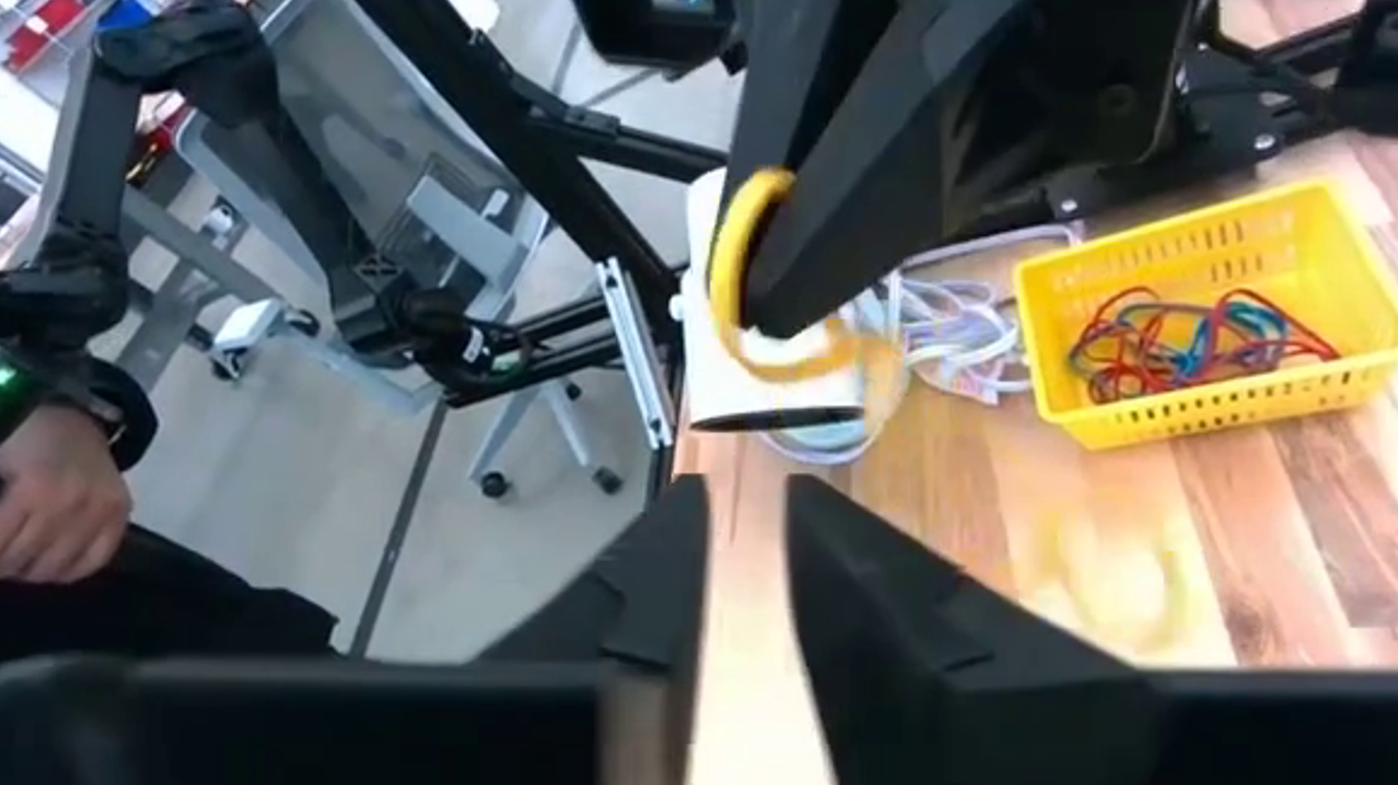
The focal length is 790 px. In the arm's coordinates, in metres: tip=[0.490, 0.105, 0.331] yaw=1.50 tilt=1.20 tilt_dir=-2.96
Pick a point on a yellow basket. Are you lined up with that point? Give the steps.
Yellow basket: pixel (1280, 245)
Spot straight below the gripper: below the picture
Gap right in the picture ≈ 0.181 m
Gap up in the picture ≈ 0.275 m
Picture right, in the arm's axes = (cos(yaw), sin(yaw)) = (cos(1.50), sin(1.50)) = (0.071, 0.997)
Picture up, in the arm's axes = (-sin(yaw), cos(yaw)) = (-0.997, 0.071)
Move = gap right × picture right + gap up × picture up = 0.181 × (0.071, 0.997) + 0.275 × (-0.997, 0.071) = (-0.261, 0.200) m
Target = tip + move = (0.490, 0.105) + (-0.261, 0.200) = (0.229, 0.305) m
Distance to move = √((-0.261)² + 0.200²) = 0.329 m
Lined up (within 0.02 m)? 0.329 ≥ 0.02, so no
